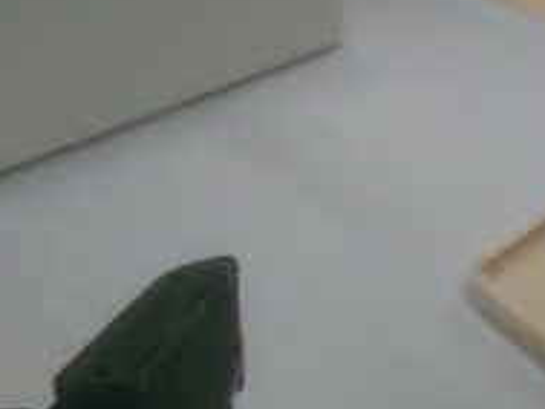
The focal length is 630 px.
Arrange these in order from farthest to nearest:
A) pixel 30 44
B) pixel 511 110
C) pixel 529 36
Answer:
pixel 529 36, pixel 511 110, pixel 30 44

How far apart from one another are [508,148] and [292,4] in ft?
0.49

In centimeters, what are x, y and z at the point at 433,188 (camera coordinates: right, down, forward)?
(7.7, -0.8, 29.4)

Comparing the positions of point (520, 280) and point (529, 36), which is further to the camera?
point (529, 36)

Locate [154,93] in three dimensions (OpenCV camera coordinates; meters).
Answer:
(-0.059, -0.058, 0.355)

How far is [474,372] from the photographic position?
0.21 m

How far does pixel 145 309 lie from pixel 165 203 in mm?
230

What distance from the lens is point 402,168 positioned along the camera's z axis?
30.8 centimetres

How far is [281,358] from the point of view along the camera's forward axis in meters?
0.23

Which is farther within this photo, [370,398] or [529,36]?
[529,36]

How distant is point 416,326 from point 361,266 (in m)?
0.04

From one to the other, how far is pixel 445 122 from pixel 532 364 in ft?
0.53

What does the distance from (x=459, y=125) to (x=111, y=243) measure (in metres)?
0.18

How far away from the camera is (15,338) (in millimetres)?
258

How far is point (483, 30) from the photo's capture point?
0.41 metres

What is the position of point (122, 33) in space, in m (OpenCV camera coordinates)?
(-0.069, -0.082, 0.329)

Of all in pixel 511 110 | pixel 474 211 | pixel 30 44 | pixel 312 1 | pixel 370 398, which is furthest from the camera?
pixel 312 1

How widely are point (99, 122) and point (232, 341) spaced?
0.27m

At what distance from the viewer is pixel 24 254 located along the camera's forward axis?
0.965 ft

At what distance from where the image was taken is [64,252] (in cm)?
29.2

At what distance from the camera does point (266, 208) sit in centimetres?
29.8

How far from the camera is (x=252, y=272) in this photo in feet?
0.88

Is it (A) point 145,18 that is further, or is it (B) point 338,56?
(B) point 338,56
